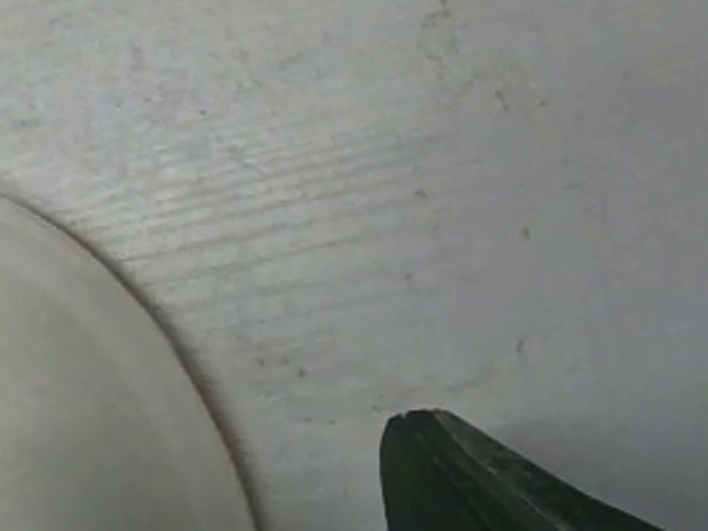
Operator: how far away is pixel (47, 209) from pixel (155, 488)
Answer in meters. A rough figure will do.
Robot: roughly 0.05 m
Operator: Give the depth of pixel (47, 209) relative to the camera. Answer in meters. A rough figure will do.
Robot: roughly 0.19 m
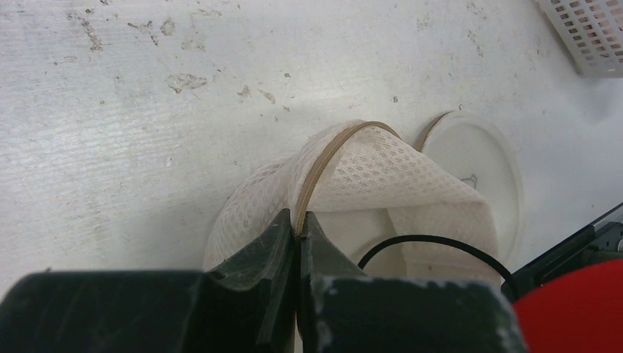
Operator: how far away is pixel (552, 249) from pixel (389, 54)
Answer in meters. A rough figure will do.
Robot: roughly 0.30 m
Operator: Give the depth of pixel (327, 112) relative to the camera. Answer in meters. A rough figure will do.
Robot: roughly 0.23 m
